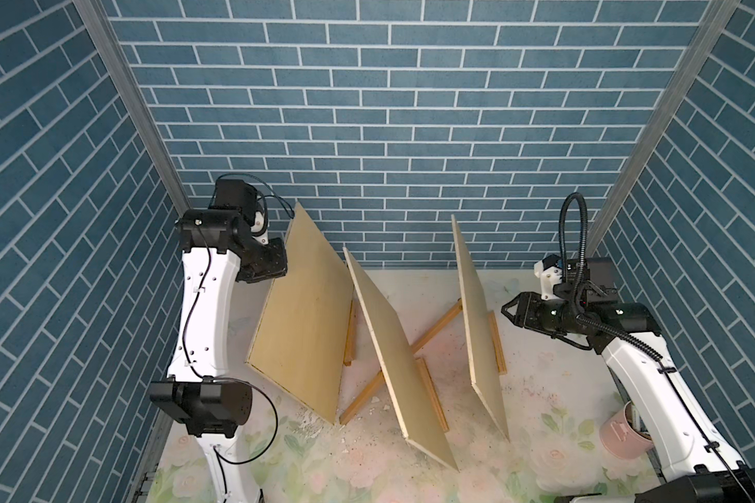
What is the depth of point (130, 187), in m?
0.86
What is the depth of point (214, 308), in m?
0.50
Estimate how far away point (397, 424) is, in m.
0.58
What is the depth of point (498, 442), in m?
0.89
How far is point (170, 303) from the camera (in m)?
1.02
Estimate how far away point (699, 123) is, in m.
0.80
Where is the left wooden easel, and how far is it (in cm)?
(350, 350), 96.7 cm
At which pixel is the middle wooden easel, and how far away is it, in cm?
(352, 352), 96.3 cm
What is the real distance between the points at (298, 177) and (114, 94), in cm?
41.9
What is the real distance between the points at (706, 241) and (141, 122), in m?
1.25
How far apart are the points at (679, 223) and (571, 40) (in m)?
0.46
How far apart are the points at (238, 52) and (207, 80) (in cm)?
10.1
